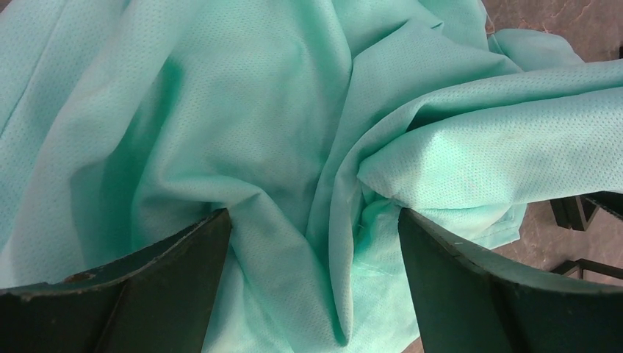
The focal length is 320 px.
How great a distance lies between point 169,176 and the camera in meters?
0.127

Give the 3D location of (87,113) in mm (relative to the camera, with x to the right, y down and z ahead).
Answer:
(-78, -22, 106)

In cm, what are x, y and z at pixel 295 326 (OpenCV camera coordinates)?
(-0.9, 6.7, 14.1)

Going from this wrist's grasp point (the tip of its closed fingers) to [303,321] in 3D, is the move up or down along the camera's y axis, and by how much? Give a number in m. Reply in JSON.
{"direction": "down", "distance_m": 0.045}

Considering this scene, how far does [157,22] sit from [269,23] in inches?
1.91

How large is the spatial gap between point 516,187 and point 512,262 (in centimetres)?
7.0

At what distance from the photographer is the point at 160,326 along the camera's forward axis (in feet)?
0.277

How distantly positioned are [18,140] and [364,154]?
0.431ft

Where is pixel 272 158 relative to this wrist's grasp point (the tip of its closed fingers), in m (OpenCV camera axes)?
(-0.019, -0.027, 0.001)

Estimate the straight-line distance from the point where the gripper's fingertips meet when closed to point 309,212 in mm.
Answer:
10

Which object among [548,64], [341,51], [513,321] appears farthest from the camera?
[548,64]

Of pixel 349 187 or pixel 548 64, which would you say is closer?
pixel 349 187

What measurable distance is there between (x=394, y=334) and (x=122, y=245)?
15.0 centimetres

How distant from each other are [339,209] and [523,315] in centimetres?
9.0

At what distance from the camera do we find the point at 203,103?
0.132 m

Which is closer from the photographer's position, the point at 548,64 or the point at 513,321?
the point at 513,321

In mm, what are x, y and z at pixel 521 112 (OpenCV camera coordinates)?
(84, -27, 129)

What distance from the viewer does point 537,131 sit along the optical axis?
0.423 feet

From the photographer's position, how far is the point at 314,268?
0.474ft

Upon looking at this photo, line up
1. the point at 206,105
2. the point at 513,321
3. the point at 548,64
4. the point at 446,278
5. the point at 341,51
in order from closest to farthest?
the point at 513,321 < the point at 446,278 < the point at 206,105 < the point at 341,51 < the point at 548,64

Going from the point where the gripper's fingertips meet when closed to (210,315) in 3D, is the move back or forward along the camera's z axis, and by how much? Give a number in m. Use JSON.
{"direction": "back", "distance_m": 0.022}

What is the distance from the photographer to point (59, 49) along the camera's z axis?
112mm

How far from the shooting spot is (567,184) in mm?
136

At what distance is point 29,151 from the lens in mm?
111

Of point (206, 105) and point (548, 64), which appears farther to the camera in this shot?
point (548, 64)

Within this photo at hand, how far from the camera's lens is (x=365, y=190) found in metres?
0.152

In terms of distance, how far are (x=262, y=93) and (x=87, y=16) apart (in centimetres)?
6.9
